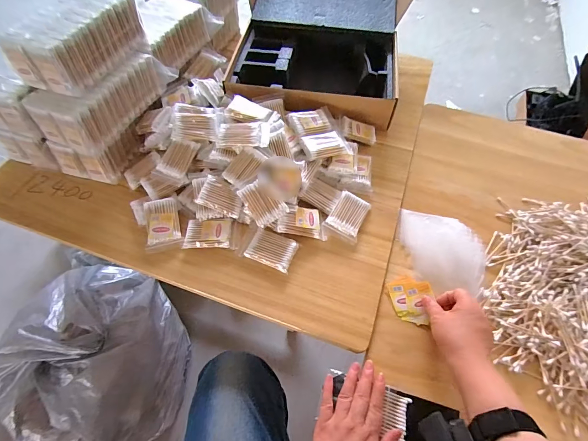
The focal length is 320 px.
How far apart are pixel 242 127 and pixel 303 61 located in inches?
13.17

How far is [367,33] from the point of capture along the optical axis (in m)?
0.758

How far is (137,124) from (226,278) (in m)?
0.378

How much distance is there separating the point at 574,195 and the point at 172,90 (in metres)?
0.837

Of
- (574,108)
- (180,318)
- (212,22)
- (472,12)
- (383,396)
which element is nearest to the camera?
(383,396)

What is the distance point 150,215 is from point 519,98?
1.787m

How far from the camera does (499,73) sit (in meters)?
1.975

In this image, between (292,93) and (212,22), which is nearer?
(292,93)

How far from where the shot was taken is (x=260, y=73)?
0.702 meters

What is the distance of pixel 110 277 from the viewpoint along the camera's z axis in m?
0.903

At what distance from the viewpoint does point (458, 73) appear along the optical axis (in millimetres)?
1984

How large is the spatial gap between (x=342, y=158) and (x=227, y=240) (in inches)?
10.37

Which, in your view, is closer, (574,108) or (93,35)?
(93,35)

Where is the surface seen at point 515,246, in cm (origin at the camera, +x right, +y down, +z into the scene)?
(38.4, 4.5, 54.9)

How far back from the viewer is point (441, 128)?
71.6cm

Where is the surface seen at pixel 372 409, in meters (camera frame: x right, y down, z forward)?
(0.100, 0.242, 0.406)

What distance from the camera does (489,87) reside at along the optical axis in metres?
1.708

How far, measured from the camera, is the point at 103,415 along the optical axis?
2.291ft

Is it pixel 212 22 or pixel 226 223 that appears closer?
pixel 226 223

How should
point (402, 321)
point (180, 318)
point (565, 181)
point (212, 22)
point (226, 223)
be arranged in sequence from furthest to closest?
point (180, 318) > point (212, 22) > point (565, 181) > point (226, 223) > point (402, 321)

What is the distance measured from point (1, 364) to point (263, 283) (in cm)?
67.9

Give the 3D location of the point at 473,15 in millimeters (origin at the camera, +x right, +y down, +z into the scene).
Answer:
(1257, -1431, 2212)

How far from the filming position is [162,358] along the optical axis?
82.7 centimetres
